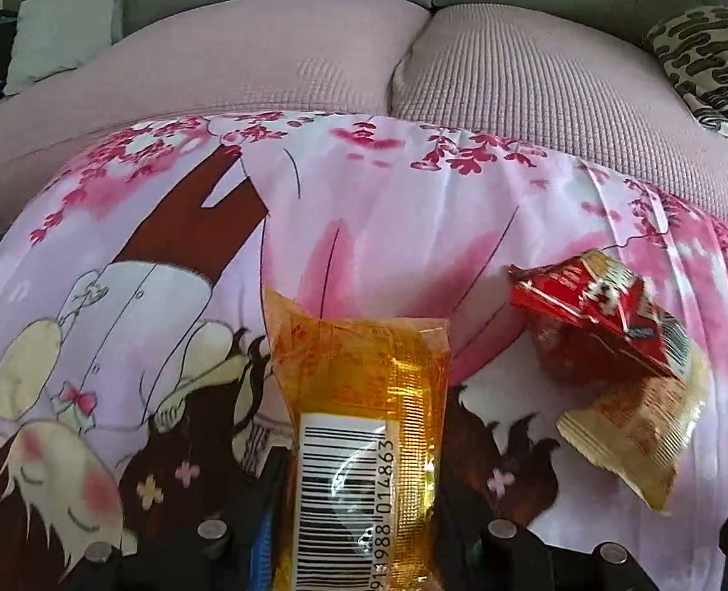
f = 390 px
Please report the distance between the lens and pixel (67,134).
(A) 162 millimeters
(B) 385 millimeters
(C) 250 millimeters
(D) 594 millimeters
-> B
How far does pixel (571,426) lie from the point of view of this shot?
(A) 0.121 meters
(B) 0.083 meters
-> A
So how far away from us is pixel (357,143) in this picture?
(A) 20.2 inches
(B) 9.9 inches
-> B
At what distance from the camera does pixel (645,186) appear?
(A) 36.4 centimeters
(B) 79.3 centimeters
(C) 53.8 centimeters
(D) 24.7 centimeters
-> D
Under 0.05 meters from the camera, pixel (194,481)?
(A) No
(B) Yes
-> A
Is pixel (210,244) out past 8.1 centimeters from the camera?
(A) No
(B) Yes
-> B
